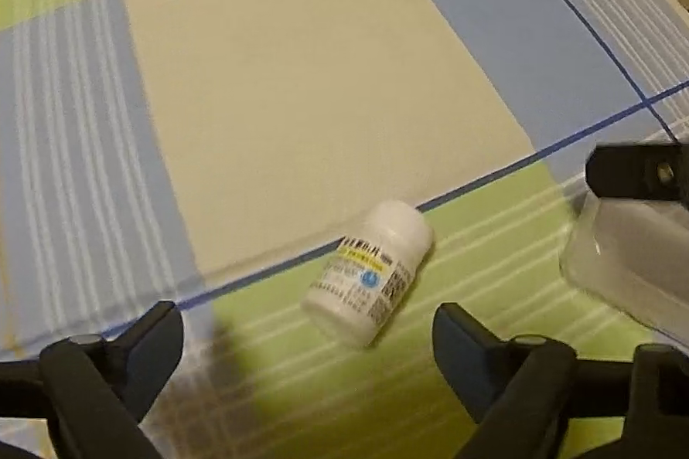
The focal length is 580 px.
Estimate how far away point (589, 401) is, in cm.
8.4
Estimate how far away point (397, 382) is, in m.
0.186
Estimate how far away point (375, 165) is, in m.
0.229
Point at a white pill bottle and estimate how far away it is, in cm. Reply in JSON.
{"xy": [364, 281], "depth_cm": 17.9}
